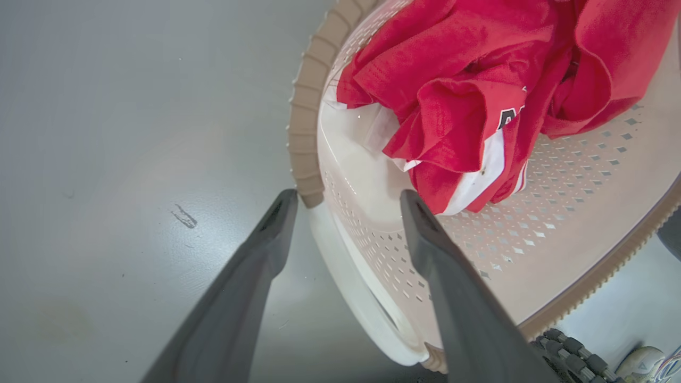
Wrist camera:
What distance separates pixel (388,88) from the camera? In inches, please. approximately 6.7 in
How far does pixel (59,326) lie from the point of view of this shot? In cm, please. approximately 21.7 cm
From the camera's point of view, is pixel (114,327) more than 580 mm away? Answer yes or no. no
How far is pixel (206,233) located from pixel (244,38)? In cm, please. approximately 17.1 cm
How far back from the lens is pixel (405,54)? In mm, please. approximately 163 mm
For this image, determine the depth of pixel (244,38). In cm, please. approximately 20.0 cm
